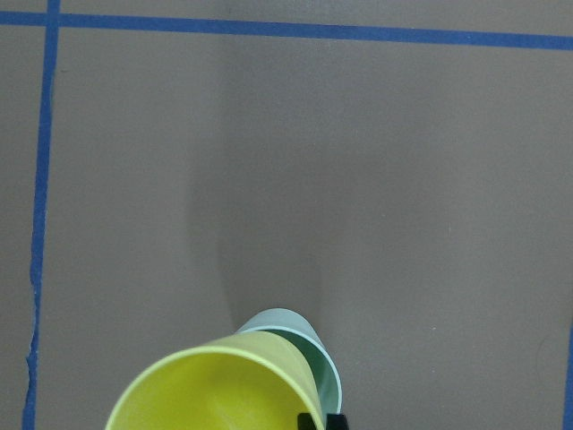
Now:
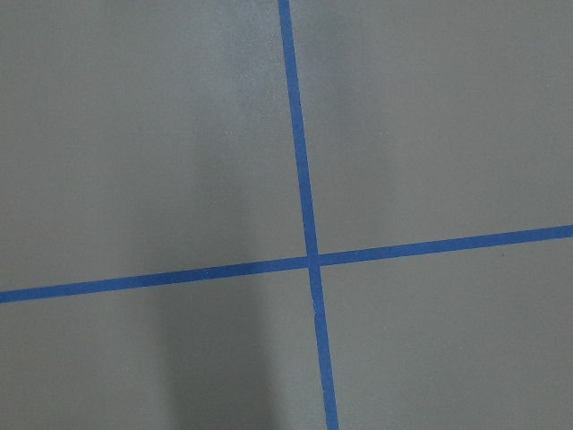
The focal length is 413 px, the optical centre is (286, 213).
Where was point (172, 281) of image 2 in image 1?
[421, 41]
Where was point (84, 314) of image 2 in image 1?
[311, 62]
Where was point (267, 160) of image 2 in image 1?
out of view
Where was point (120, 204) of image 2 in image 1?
out of view
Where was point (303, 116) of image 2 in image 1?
out of view
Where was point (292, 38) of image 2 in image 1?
out of view
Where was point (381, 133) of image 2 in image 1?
out of view
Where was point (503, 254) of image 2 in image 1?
out of view
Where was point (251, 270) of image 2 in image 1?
[517, 44]
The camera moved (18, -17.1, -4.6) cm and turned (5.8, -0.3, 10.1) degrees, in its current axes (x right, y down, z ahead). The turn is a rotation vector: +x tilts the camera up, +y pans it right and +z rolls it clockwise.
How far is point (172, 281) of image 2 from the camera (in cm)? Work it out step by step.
In image 1: (421, 41)
Lens distortion: small
Corrected for the turn = (421, 41) rotated by (-5.8, 0.3, -10.1) degrees = (391, 68)
Disparity in x = 391 − 172 = 219 px
Pixels from centre = 391 − 286 = 105 px
Depth = (focal length × move right − pixels from centre × move ahead) ÷ disparity = (413 × 18 − 105 × (-4.6)) ÷ 219 = (7434 − (-483)) ÷ 219 = 7917 ÷ 219 = 36.2 cm
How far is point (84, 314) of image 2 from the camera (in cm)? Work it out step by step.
In image 1: (311, 62)
Lens distortion: small
Corrected for the turn = (311, 62) rotated by (-5.8, 0.3, -10.1) degrees = (290, 105)
Disparity in y = 105 − 314 = -209 px
Pixels from centre = 105 − 213 = -108 px
Depth = (focal length × move down − pixels from centre × move ahead) ÷ disparity = (413 × (-17.1) − (-108) × (-4.6)) ÷ (-209) = (-7062.3 − 496.8) ÷ (-209) = -7559.1 ÷ (-209) = 36.2 cm
